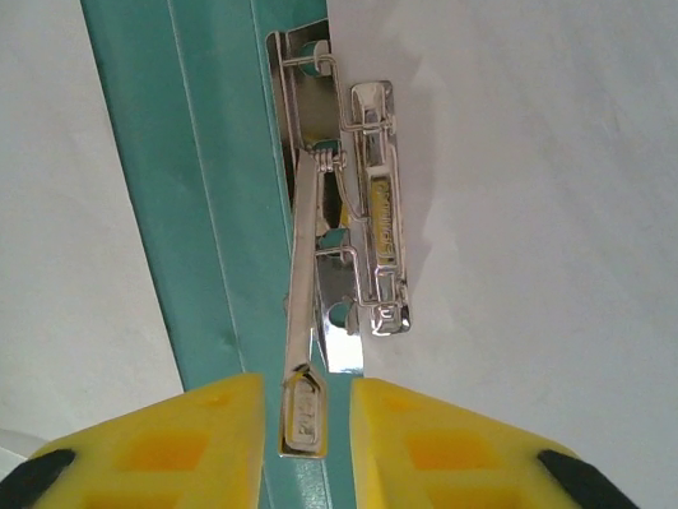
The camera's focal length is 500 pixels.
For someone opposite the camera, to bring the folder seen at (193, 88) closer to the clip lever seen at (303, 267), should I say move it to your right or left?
left
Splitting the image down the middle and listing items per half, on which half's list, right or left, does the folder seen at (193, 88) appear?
left
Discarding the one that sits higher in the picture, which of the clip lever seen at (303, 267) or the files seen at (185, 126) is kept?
the clip lever
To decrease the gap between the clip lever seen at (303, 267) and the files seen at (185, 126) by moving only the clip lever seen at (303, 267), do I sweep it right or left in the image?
left
